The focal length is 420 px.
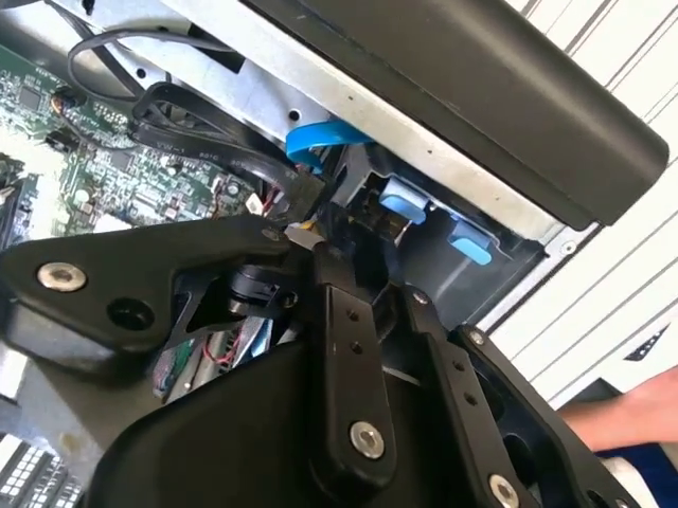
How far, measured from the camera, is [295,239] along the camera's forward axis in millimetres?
127

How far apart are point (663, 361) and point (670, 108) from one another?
447 mm

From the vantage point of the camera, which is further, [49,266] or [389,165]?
[389,165]

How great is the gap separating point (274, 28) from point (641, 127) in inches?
4.45

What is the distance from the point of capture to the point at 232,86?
18.1cm

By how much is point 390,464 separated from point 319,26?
101mm

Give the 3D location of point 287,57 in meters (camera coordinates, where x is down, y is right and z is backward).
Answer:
(-0.052, -0.013, -0.111)

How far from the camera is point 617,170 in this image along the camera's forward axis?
12.8cm

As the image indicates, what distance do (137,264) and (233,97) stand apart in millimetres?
125

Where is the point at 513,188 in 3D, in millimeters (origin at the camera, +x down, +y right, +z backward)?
(-20, 55, -131)

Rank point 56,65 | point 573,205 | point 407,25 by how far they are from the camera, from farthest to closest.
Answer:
point 56,65 > point 573,205 > point 407,25

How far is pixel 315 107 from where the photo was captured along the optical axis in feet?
0.611

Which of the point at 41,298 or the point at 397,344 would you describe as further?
the point at 397,344

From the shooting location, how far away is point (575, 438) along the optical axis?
0.300ft

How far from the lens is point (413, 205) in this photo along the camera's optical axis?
0.470 feet

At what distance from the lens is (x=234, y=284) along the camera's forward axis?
0.346ft

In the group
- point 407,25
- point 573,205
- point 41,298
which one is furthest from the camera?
point 573,205

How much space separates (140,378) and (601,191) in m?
0.136

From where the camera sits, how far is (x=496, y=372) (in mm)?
107

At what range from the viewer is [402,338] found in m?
0.113

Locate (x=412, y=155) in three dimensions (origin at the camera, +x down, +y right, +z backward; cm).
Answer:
(-2.9, 2.2, -12.4)

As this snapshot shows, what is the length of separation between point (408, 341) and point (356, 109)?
65mm

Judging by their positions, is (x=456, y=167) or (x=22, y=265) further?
(x=456, y=167)
